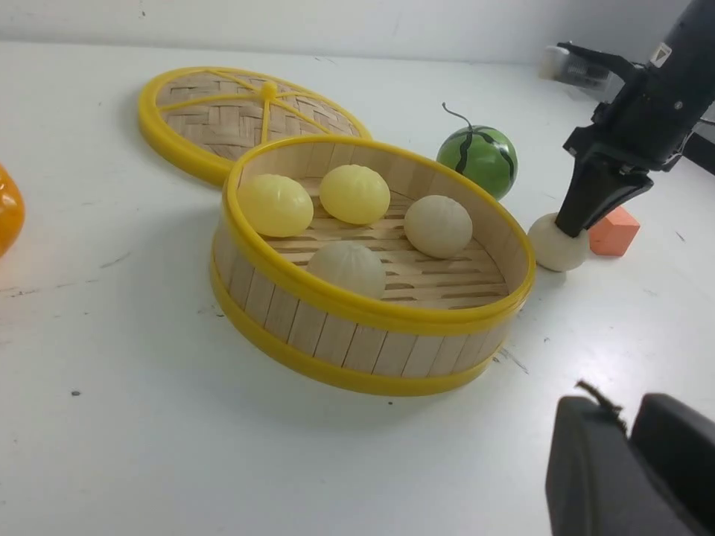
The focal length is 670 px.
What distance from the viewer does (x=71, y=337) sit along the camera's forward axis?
1.260 ft

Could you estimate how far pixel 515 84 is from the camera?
1.006 metres

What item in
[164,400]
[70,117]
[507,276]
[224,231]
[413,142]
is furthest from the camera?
[413,142]

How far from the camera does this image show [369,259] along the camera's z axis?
1.377ft

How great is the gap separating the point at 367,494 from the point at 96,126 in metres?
0.404

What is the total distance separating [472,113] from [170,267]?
0.523 meters

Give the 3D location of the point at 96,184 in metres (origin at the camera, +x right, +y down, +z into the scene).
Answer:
(-0.197, -0.063, 0.511)

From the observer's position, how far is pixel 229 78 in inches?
25.93

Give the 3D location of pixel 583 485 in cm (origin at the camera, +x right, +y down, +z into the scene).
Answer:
(3.1, 3.0, 9.3)

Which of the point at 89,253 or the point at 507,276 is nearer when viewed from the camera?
the point at 89,253

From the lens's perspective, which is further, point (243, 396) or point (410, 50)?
point (410, 50)

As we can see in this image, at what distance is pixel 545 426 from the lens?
429 millimetres

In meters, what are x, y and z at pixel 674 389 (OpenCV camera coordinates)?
(0.234, 0.090, 0.498)

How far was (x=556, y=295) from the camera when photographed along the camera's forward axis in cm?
55.9

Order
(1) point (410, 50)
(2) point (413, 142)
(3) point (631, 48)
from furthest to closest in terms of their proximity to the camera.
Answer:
(3) point (631, 48) > (1) point (410, 50) > (2) point (413, 142)

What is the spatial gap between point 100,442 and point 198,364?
0.244ft

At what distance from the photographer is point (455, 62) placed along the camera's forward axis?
101.6 centimetres

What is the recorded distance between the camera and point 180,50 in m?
0.774

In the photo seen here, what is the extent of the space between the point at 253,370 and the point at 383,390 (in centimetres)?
8.0

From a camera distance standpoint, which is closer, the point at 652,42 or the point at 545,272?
the point at 545,272

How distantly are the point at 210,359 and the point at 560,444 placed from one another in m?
0.314

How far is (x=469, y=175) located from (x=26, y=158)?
14.14 inches

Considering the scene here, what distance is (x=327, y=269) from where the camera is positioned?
0.407m
